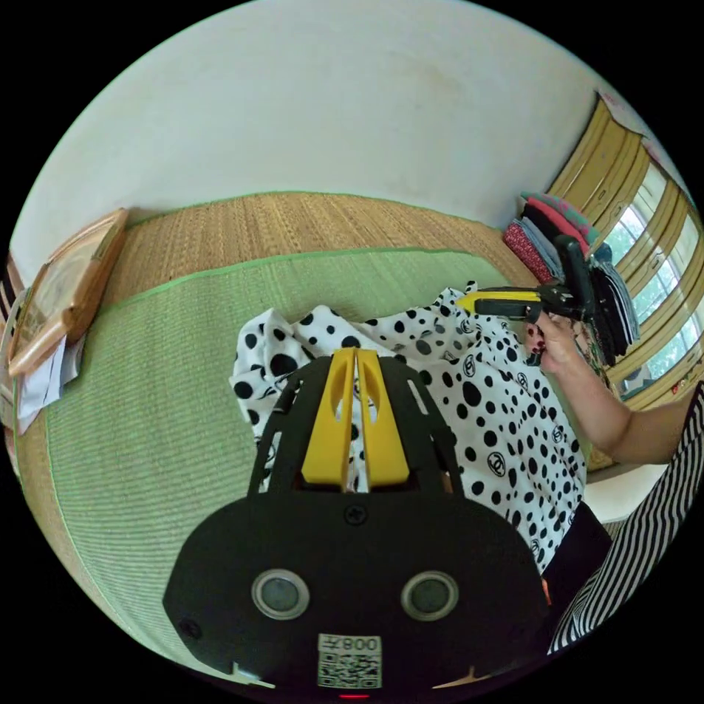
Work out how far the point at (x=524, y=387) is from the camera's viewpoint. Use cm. That's 31.2 cm.
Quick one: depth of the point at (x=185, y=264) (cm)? The depth is 25.2 cm.
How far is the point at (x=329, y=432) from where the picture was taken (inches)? The depth is 2.9 in.
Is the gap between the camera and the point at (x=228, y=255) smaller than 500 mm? yes
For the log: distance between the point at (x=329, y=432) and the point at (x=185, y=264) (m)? Roughly 0.359 m in a straight line.
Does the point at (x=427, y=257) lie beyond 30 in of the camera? no
